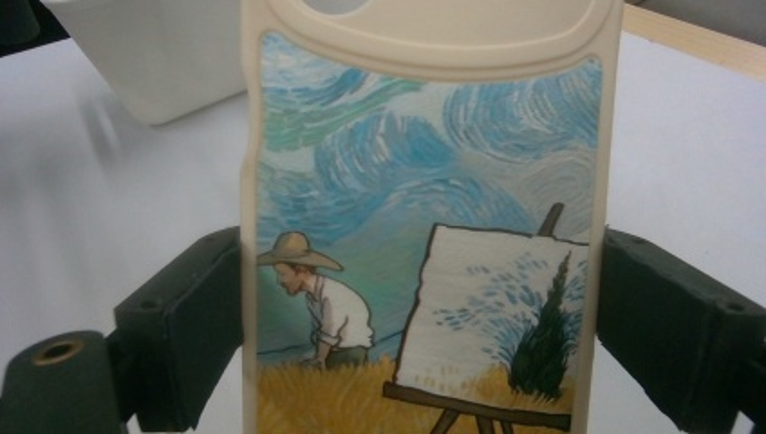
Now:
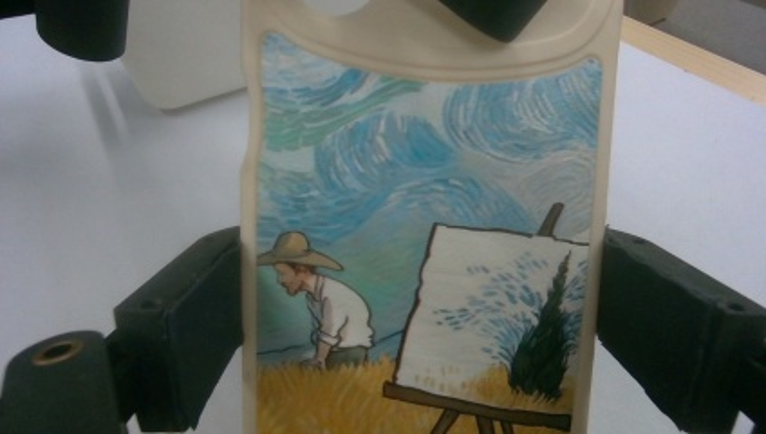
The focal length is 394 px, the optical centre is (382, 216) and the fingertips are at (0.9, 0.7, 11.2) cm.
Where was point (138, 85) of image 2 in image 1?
[126, 103]
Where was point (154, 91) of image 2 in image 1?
[142, 106]
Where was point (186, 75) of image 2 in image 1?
[171, 89]
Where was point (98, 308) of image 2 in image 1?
[96, 311]
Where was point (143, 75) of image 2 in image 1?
[130, 92]
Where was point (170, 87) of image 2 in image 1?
[158, 101]
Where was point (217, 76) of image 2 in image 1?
[204, 86]
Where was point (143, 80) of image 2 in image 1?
[130, 97]
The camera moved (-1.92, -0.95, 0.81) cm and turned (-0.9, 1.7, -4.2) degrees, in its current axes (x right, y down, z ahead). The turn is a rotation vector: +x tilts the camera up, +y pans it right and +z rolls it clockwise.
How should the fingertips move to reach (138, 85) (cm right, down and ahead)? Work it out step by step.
In image 1: (126, 103)
Lens distortion: small
With the camera's turn undone = (126, 103) rotated by (0.9, -1.7, 4.2) degrees = (117, 75)
Parallax in x = 117 - 138 = -21 px
Pixels from centre = 117 - 382 = -265 px
Depth = (focal length * move right - pixels from centre * move ahead) / parallax = (394 * (-1.92) - (-265) * 0.81) / (-21) = (-756.48 - (-214.65)) / (-21) = -541.83 / (-21) = 25.8 cm
Right of the camera ≈ -16.1 cm
Down from the camera ≈ -8.7 cm
Offset = (right, down, depth) - fingertips = (-16.1, -8.7, 25.8) - (0.9, 0.7, 11.2) = (-17.0, -9.4, 14.6) cm
If I closed now, would that point be between the fingertips? no
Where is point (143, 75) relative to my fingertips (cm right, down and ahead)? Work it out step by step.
In image 1: (130, 92)
Lens distortion: small
With the camera's turn undone = (130, 92) rotated by (0.9, -1.7, 4.2) degrees = (122, 64)
Parallax in x = 122 - 143 = -21 px
Pixels from centre = 122 - 382 = -260 px
Depth = (focal length * move right - pixels from centre * move ahead) / parallax = (394 * (-1.92) - (-260) * 0.81) / (-21) = (-756.48 - (-210.6)) / (-21) = -545.88 / (-21) = 26.0 cm
Right of the camera ≈ -15.9 cm
Down from the camera ≈ -9.5 cm
Offset = (right, down, depth) - fingertips = (-15.9, -9.5, 26.0) - (0.9, 0.7, 11.2) = (-16.8, -10.2, 14.8) cm
If I closed now, would that point be between the fingertips? no
